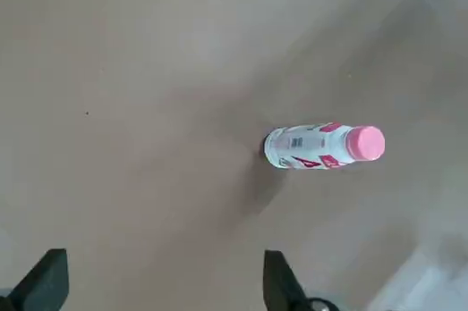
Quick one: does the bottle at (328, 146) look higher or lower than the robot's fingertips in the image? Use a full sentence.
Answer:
In the image, the bottle at (328, 146) appears higher than the robot's fingertips.
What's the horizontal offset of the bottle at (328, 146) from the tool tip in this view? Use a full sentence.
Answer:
The left/right displacement of the bottle at (328, 146) relative to the tool tip is 7.2 inches right.
